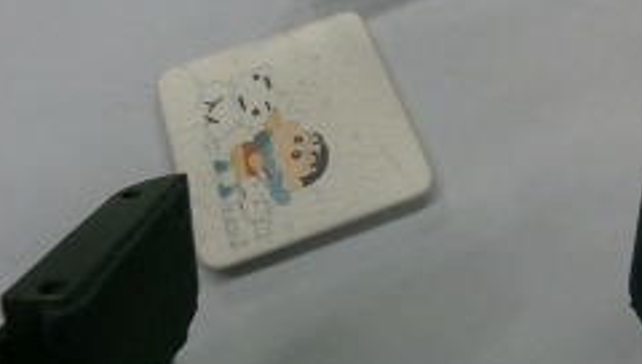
[request] Depth of point column 327, row 153 from the viewer in centimetres? Just the number.
[reply] 14.3
[request] Give the depth of the small square white tile located at column 292, row 135 relative to the camera. Give it in centimetres. Just the number.
[reply] 14.5
[request] Work out how far point column 579, row 282 is from the camera's viewpoint. Give it in centimetres. Just the number.
[reply] 12.6
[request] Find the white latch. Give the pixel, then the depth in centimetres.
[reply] not in this picture
